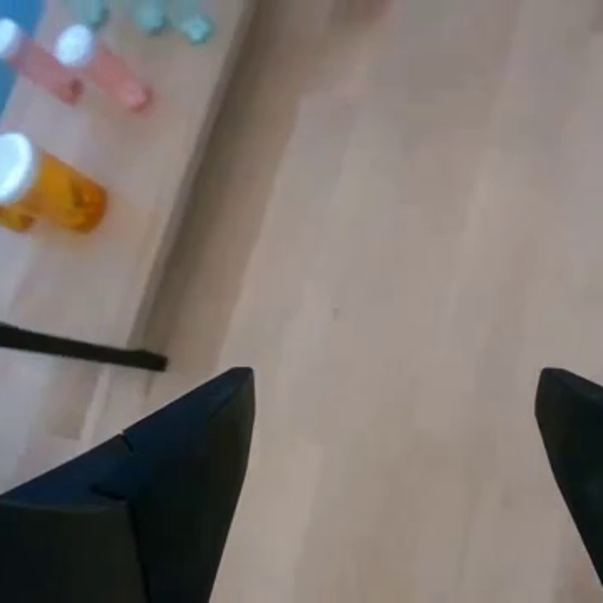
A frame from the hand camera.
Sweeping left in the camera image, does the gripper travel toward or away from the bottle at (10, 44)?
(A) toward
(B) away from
(A)
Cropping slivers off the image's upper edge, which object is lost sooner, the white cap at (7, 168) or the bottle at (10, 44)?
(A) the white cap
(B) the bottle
(B)
